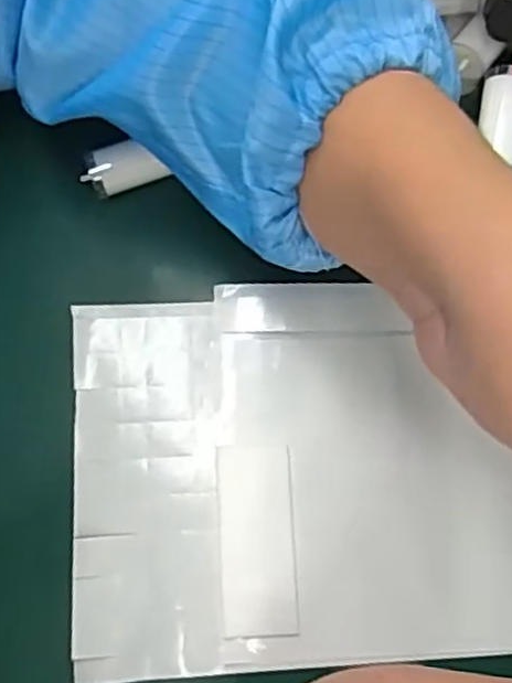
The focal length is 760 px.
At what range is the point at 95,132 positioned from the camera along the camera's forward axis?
325 millimetres

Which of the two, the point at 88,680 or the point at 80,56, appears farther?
the point at 88,680

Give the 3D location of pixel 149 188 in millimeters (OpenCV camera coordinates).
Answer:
(-47, -68, 335)

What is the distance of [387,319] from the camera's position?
32.8 cm

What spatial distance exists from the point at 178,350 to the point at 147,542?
0.080 meters

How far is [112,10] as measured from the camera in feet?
0.834

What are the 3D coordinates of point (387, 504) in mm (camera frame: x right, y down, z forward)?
(54, 67, 311)

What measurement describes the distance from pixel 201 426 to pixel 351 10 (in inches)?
6.82

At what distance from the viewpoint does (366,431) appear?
12.56 inches

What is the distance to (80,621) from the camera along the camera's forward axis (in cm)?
29.8

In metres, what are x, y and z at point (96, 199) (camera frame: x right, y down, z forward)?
(-0.070, -0.063, 0.335)

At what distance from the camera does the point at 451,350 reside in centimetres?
20.7

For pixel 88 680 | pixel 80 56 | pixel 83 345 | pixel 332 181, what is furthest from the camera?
pixel 83 345

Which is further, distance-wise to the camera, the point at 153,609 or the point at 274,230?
the point at 153,609

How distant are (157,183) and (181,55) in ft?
0.330

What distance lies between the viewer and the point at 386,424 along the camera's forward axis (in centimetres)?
32.0

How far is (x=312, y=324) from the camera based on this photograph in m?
0.327

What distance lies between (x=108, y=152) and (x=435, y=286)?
0.179 m

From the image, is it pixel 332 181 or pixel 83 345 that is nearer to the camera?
pixel 332 181

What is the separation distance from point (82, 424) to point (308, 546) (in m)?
0.107

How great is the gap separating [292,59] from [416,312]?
0.264 feet

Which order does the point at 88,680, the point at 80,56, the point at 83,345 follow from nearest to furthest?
the point at 80,56, the point at 88,680, the point at 83,345

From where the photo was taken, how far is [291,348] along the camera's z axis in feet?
1.069
